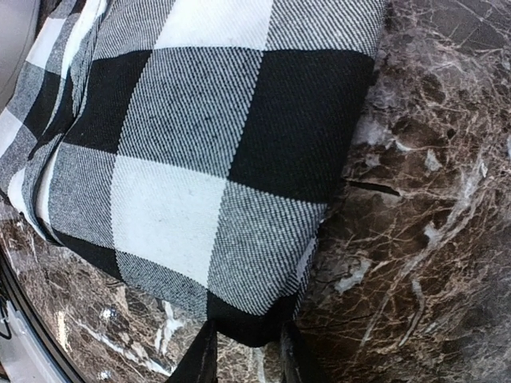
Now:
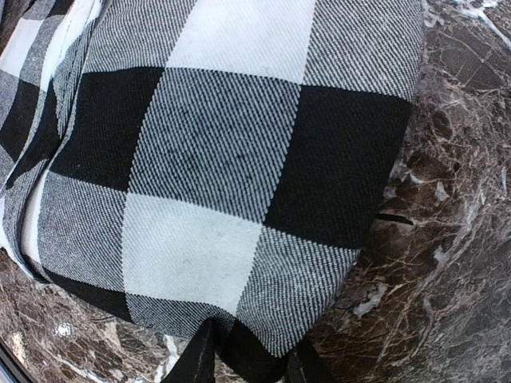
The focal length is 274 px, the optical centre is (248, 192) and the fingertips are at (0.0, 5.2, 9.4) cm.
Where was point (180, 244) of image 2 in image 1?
[157, 203]
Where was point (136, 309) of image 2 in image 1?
[125, 268]
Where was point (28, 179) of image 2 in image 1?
[45, 151]
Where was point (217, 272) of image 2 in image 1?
[188, 233]
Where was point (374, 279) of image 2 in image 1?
[356, 253]
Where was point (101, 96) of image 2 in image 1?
[105, 78]
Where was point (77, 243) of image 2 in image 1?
[76, 201]
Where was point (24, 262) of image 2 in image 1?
[38, 223]
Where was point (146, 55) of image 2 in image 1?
[140, 41]
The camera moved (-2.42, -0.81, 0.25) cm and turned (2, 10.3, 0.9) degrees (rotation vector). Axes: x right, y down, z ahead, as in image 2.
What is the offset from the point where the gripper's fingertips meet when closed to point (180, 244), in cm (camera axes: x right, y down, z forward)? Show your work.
Same point in image 1: (157, 203)
Lens distortion: small
With the camera's turn undone = (157, 203) rotated by (-2, -10.3, -0.9) degrees = (98, 216)
Shift in x = 98 - 180 = -82 px
Pixels from centre = 98 - 248 = -150 px
Depth = (focal length * move right - pixels from centre * move ahead) / shift = (274 * (-2.42) - (-150) * 0.25) / (-82) = (-663.08 - (-37.5)) / (-82) = -625.58 / (-82) = 7.6 cm
Right of the camera = (x - centre x) * depth / focal length = (180 - 248) * 7.6 / 274 = -1.9 cm
Down from the camera = (y - centre y) * depth / focal length = (244 - 192) * 7.6 / 274 = 1.4 cm
Offset = (right, down, depth) - fingertips = (-1.9, 1.4, 7.6) - (0.0, 5.2, 9.4) = (-1.9, -3.8, -1.8) cm
Between the fingers? no
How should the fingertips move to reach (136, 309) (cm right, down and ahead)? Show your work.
Same point in image 1: (125, 268)
Lens distortion: large, but it mostly cancels out here
With the camera's turn undone = (125, 268) rotated by (-2, -10.3, -0.9) degrees = (59, 290)
Shift in x = 59 - 136 = -77 px
Pixels from centre = 59 - 248 = -189 px
Depth = (focal length * move right - pixels from centre * move ahead) / shift = (274 * (-2.42) - (-189) * 0.25) / (-77) = (-663.08 - (-47.25)) / (-77) = -615.83 / (-77) = 8.0 cm
Right of the camera ~ -3.7 cm
Down from the camera ~ 3.9 cm
Offset = (right, down, depth) - fingertips = (-3.7, 3.9, 8.0) - (0.0, 5.2, 9.4) = (-3.7, -1.3, -1.4) cm
Between the fingers? maybe
